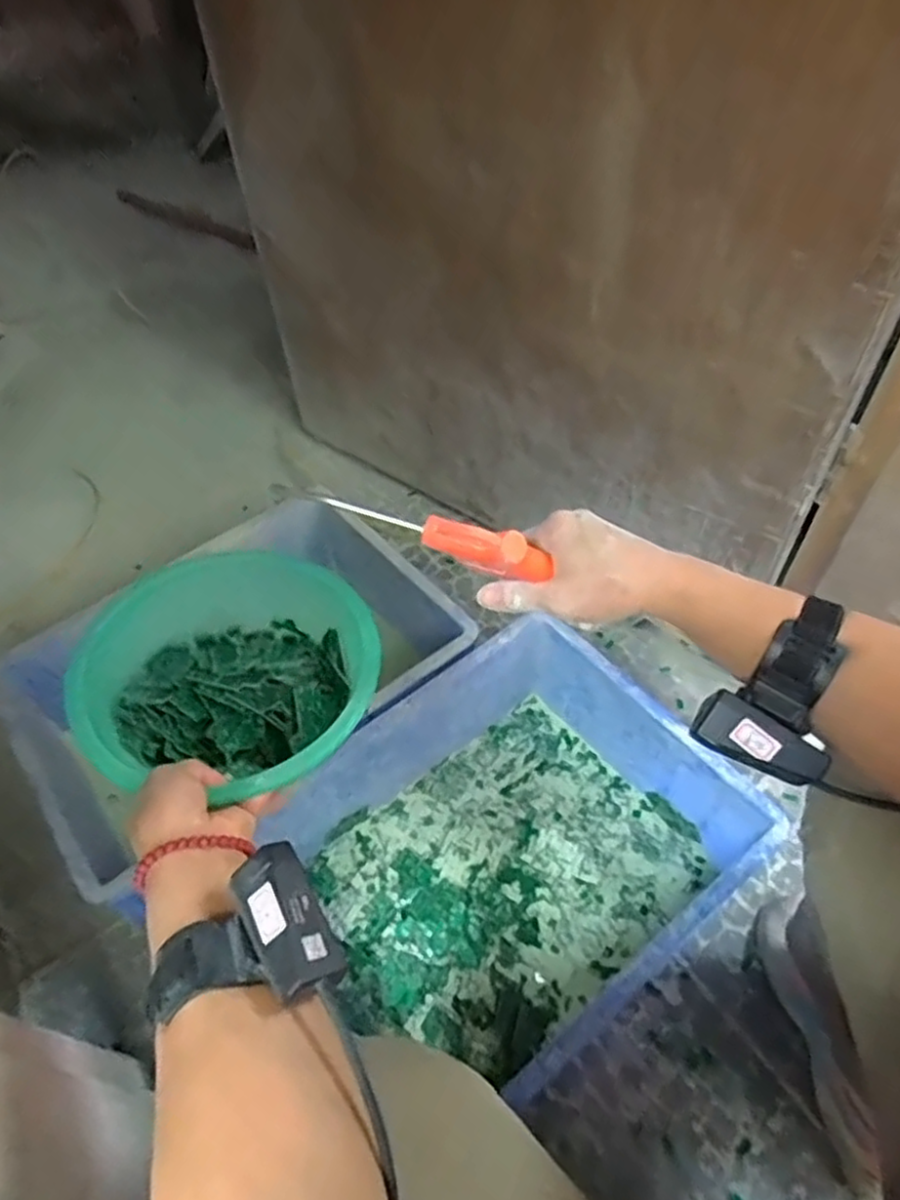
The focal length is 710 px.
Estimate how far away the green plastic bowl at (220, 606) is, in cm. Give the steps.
Endpoints: (64, 675), (380, 673)
Physical size ≈ 25.1 cm
Apparent size = √((380 − 64)² + (675 − 673)²) = 316 px
Depth = focal length × physical size ÷ apparent size = 710 × 25.1 ÷ 316 = 56.4 cm
